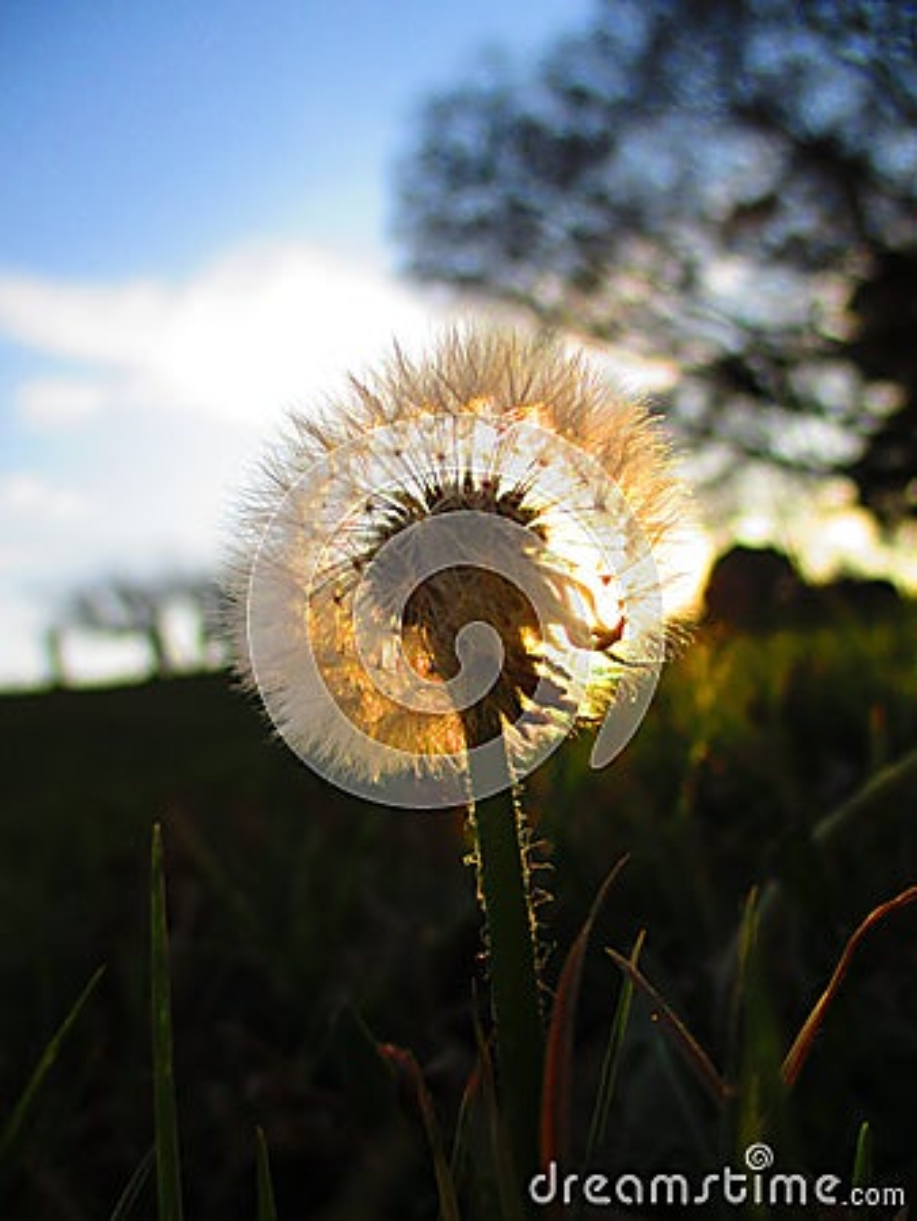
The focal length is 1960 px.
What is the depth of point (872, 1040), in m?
0.24
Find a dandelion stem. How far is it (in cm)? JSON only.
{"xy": [511, 967], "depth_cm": 16.9}
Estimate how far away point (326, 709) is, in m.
0.19
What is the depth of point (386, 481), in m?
0.18
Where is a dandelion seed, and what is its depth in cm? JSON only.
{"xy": [459, 568], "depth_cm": 17.8}
